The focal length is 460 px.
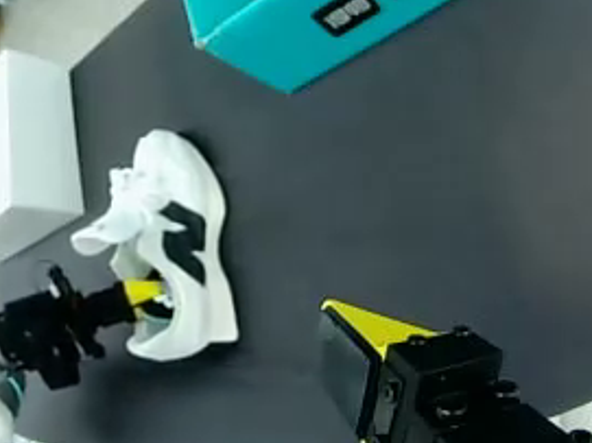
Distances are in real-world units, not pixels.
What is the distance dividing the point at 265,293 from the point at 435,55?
0.311 metres

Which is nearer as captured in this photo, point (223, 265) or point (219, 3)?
point (219, 3)

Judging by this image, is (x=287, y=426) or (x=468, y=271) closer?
(x=468, y=271)

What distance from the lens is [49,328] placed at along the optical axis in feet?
1.401

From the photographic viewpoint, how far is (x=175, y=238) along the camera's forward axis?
503mm

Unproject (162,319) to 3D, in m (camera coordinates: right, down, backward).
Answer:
(-0.148, 0.116, -0.512)

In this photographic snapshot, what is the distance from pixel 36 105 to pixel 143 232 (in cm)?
38.8

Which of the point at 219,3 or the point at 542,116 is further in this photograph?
the point at 219,3

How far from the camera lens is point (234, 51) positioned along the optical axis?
410 millimetres

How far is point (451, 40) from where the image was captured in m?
0.428

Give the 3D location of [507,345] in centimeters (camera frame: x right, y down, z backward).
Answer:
(20.1, 11.7, -38.5)

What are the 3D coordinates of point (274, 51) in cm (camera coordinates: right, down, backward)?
(-1.7, -16.4, -42.8)

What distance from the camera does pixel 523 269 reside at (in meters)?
0.385

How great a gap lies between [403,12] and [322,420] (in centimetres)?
42.2

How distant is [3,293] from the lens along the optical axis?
2.739ft

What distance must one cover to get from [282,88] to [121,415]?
0.516m

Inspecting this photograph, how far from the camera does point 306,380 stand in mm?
483

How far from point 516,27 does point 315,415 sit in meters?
0.436

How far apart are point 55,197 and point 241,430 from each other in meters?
0.454

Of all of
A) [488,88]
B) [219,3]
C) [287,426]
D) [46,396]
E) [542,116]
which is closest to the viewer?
[542,116]

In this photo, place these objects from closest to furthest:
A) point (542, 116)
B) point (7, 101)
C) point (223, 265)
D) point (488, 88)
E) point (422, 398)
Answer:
point (422, 398), point (542, 116), point (488, 88), point (223, 265), point (7, 101)

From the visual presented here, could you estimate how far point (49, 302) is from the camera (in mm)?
441

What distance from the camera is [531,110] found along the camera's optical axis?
1.267ft
